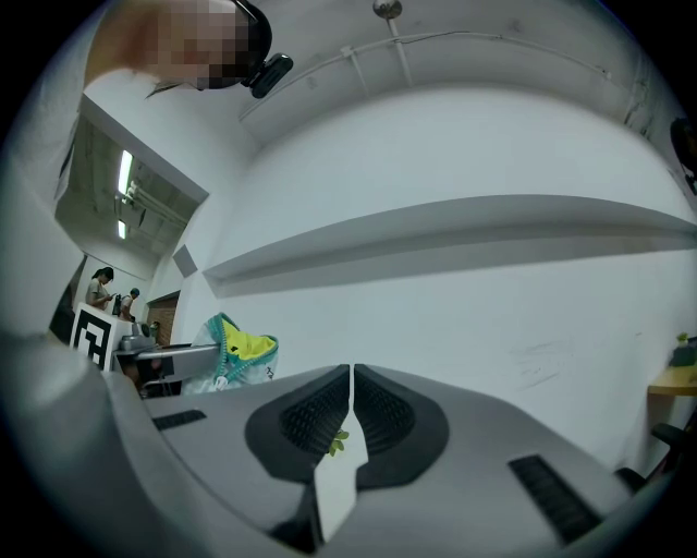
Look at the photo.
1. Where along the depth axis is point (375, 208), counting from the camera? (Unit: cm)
Approximately 48.3cm
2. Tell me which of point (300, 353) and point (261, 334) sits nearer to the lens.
Point (300, 353)
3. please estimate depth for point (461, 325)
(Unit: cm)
Approximately 42.4cm
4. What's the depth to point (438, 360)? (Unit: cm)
Approximately 41.7cm
